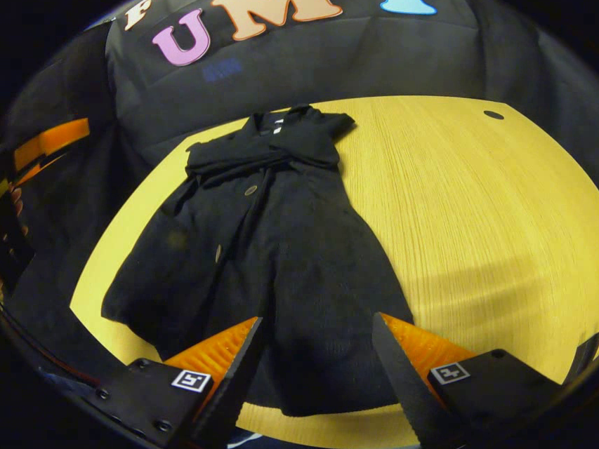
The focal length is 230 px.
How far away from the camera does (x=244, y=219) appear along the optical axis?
0.269 meters

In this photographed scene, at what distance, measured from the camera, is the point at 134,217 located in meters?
0.388

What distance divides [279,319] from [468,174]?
29.2 cm

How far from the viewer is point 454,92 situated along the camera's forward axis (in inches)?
18.85

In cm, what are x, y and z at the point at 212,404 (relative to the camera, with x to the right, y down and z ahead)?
(-3.2, 7.0, 5.2)

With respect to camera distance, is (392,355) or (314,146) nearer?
(392,355)

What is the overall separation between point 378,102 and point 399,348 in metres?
0.594

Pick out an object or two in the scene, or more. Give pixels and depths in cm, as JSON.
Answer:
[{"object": "black garment", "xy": [265, 263], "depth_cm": 22.0}, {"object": "yellow table", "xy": [496, 214], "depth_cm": 18.3}]

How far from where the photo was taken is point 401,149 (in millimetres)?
307

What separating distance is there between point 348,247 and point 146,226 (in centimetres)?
31.3

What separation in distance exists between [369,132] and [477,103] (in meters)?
0.416

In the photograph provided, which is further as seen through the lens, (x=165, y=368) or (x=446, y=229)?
(x=446, y=229)

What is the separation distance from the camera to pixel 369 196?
254mm

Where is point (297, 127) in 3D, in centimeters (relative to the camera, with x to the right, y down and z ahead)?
(-0.4, -17.6, 34.1)

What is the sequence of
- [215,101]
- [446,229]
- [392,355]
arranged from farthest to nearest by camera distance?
[215,101], [446,229], [392,355]

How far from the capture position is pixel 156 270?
247mm

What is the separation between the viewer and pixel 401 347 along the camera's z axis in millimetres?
89

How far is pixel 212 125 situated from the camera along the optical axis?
77.7 cm
